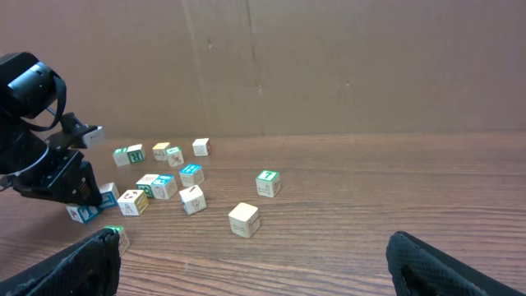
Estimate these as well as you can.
In this image, is the pale cube at 243,216 narrower than 3.1in?
Answer: Yes
